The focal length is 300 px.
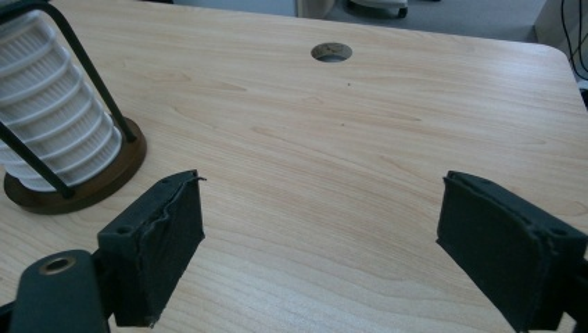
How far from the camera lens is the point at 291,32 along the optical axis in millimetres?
404

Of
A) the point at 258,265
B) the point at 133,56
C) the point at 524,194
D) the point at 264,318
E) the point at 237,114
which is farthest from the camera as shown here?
the point at 133,56

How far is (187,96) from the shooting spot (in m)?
0.319

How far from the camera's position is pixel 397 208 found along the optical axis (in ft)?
0.695

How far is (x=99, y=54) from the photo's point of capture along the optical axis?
0.395 meters

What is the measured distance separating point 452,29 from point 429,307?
1.840 metres

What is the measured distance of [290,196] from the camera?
0.224 metres

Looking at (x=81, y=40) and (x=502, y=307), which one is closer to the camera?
(x=502, y=307)

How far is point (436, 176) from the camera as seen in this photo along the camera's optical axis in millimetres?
229

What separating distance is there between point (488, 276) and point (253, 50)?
0.361 meters

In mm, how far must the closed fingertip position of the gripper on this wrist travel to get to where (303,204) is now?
109

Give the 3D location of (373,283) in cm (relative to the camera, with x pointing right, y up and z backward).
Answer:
(4.8, -7.0, -17.8)

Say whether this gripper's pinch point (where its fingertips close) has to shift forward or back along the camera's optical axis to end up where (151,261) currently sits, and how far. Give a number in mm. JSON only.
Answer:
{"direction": "back", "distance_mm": 45}

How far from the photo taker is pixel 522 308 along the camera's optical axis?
0.220 feet

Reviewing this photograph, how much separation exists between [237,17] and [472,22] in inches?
67.25

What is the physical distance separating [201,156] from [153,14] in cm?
35.3

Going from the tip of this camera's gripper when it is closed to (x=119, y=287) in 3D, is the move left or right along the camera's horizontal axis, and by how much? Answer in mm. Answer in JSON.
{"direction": "left", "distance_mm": 46}

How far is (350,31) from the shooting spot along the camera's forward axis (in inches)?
15.73

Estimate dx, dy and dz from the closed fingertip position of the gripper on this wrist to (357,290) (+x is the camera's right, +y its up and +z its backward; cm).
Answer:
(2.8, -6.6, -6.3)

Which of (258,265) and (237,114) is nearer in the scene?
(258,265)

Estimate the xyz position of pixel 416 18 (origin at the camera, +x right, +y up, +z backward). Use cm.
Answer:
(71.2, 85.0, -172.8)

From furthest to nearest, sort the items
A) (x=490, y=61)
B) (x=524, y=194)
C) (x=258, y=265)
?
(x=490, y=61) > (x=524, y=194) > (x=258, y=265)

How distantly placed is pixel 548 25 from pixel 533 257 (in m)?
2.002

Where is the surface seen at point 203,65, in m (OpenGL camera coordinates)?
(-0.108, 0.120, -0.359)

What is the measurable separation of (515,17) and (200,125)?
2.081m

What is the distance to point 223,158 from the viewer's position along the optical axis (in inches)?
10.01

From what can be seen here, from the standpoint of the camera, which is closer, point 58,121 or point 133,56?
point 58,121
